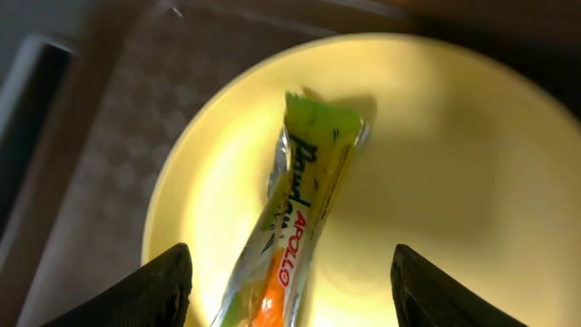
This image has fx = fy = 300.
1. Looking at this image, is the green-and-orange wrapper seen at [304, 200] placed to the right or the left of the round yellow plate seen at [454, 163]?
1: left
2: right
1
2. In which vertical direction, as seen in the image, should the gripper move to get closer to the round yellow plate seen at [454, 163]?
1: down
2: up
2
